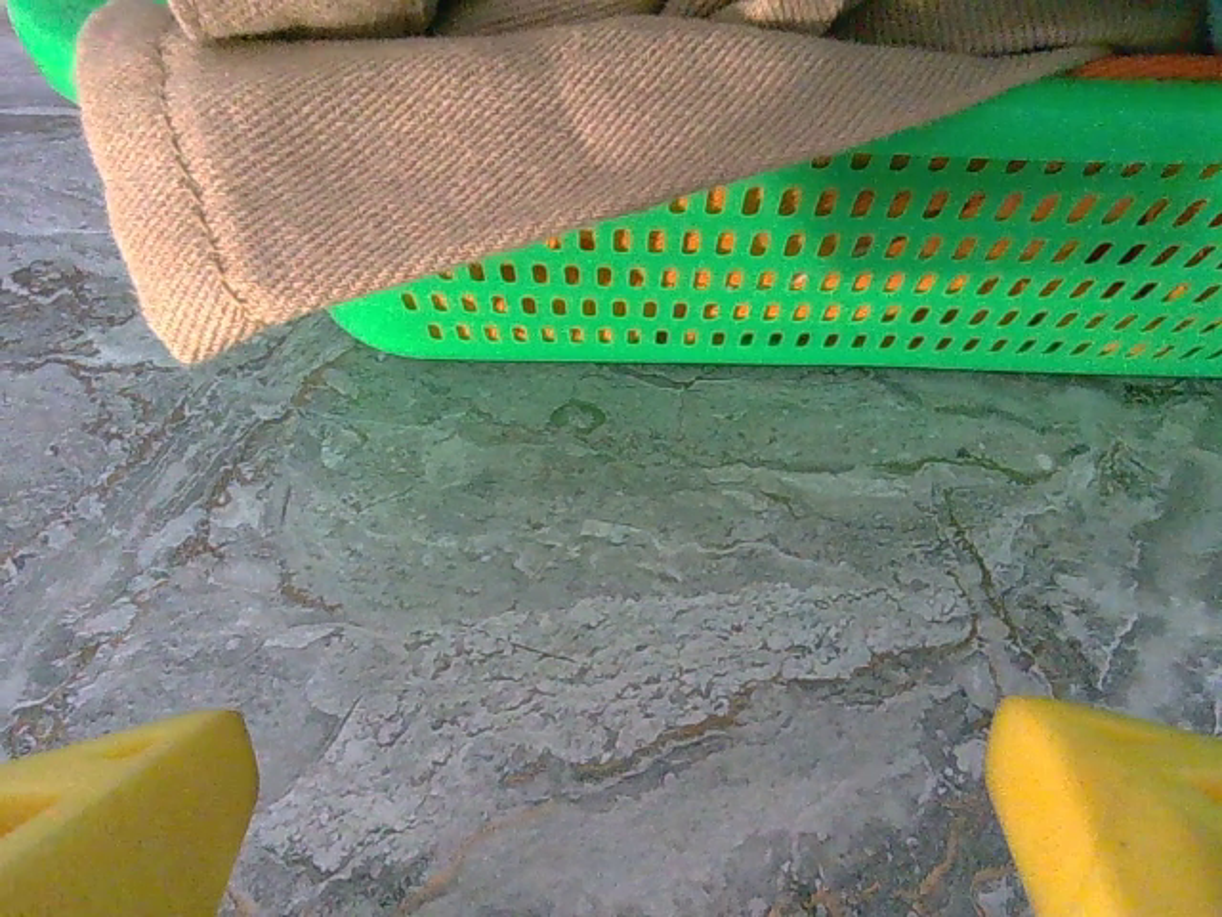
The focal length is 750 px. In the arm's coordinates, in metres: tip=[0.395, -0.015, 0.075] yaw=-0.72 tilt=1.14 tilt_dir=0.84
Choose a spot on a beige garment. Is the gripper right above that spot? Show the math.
Beige garment: pixel (478, 153)
Spot straight below the gripper: (615, 849)
Error right in the picture ≈ -0.019 m
Error up in the picture ≈ 0.063 m
Picture right, in the arm's axes = (cos(yaw), sin(yaw)) = (cos(-0.72), sin(-0.72)) = (0.752, -0.659)
Picture up, in the arm's axes = (-sin(yaw), cos(yaw)) = (0.659, 0.752)
Move = error right * picture right + error up * picture up = -0.019 * (0.752, -0.659) + 0.063 * (0.659, 0.752) = (0.027, 0.060) m
New position = tip + move = (0.395, -0.015) + (0.027, 0.060) = (0.422, 0.045) m
Distance to move = sqrt(0.027^2 + 0.060^2) = 0.066 m
Lined up (within 0.02 m)? 0.066 >= 0.02, so no
